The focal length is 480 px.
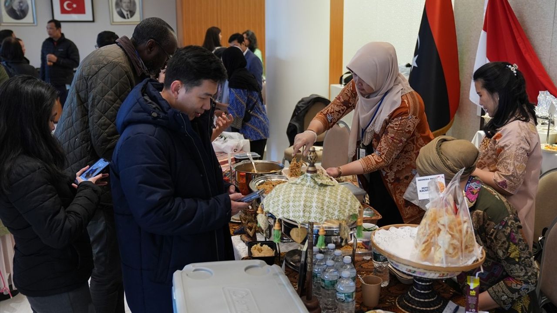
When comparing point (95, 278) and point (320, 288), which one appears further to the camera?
point (95, 278)

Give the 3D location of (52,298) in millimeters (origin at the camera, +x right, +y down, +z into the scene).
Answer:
(-878, 553, 1871)

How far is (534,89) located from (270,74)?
3128 millimetres

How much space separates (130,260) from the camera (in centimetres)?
170

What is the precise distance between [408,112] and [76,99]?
1.56 metres

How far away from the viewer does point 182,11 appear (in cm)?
915

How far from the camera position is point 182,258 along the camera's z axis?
1650 millimetres

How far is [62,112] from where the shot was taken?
2.36m

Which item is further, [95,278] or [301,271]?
[95,278]

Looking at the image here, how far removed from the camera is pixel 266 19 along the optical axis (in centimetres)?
554

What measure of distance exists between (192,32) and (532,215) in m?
7.95

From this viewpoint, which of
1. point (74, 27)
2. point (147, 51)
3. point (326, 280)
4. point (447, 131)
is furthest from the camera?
point (74, 27)

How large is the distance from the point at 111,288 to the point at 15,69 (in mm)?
4852

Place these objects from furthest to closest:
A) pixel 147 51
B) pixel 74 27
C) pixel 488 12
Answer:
pixel 74 27 > pixel 488 12 > pixel 147 51

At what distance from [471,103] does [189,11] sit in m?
6.78

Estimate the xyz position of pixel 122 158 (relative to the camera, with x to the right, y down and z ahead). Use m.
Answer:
(-0.50, 0.00, 1.54)

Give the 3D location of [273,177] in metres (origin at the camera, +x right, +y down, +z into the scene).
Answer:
(-0.02, 0.09, 2.15)

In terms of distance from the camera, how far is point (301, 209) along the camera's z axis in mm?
1223

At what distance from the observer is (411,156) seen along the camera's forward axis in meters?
2.33

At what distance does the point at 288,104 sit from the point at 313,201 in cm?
425

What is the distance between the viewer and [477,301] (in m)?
1.37

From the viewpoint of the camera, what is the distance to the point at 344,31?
555cm

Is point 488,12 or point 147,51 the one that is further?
point 488,12
